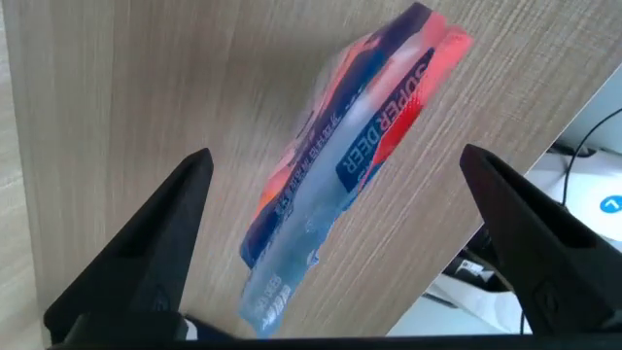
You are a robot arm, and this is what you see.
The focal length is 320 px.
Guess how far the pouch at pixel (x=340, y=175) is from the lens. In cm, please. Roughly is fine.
10 cm.

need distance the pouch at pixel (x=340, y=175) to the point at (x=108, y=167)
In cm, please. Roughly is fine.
34 cm.

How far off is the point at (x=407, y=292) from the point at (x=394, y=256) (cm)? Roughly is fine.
5 cm.

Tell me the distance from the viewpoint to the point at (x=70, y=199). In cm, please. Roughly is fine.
39 cm.

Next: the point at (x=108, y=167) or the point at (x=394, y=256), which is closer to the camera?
The point at (x=394, y=256).

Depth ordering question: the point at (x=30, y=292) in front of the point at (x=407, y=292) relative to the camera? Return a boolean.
False

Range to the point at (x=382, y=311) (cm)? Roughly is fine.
34 cm.

